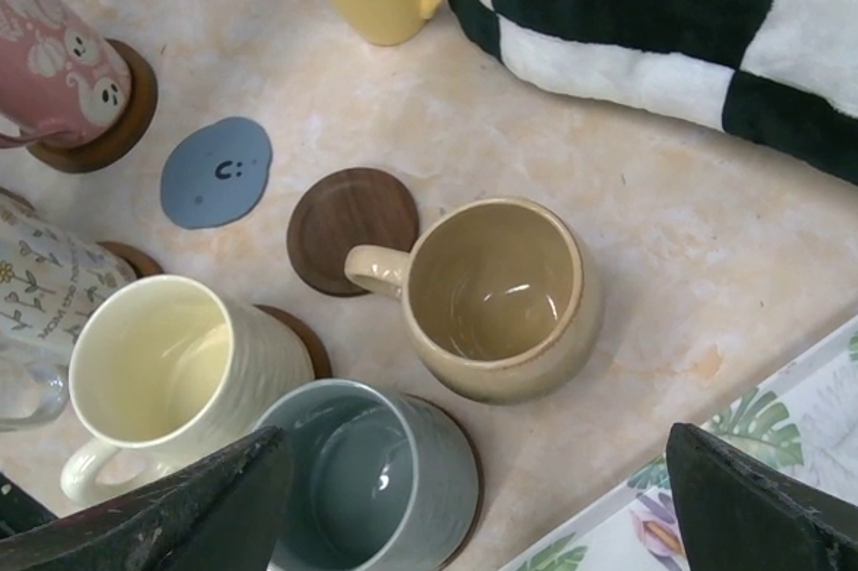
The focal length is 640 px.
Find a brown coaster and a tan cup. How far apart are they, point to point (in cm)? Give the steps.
Brown coaster: pixel (355, 213), depth ≈ 41.3 cm
Tan cup: pixel (492, 283), depth ≈ 36.1 cm
Gap across the image ≈ 10.4 cm
Depth gap = 41.3 - 36.1 = 5.2 cm
Straight-line distance = sqrt(gap across the image^2 + depth gap^2) = sqrt(10.4^2 + 5.2^2) = 11.6 cm
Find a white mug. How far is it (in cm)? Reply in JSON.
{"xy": [186, 359], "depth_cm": 39.0}
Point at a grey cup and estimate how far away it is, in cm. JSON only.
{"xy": [379, 502], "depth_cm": 35.9}
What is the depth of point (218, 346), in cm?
39.7
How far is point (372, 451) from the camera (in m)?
0.367
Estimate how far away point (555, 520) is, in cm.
35.2
